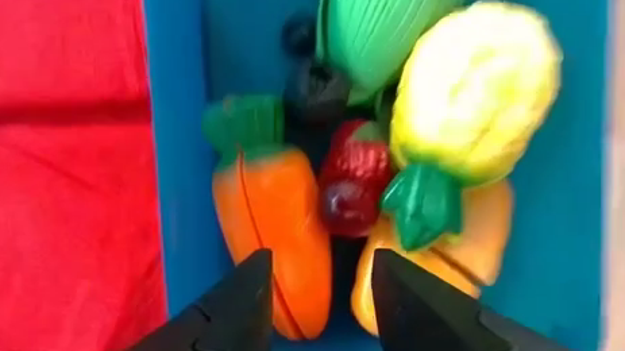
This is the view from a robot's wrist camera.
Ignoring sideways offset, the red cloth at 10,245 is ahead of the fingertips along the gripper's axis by 0.069 metres.
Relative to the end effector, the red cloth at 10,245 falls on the left.
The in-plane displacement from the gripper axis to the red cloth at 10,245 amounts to 0.129 metres to the left and 0.027 metres down.
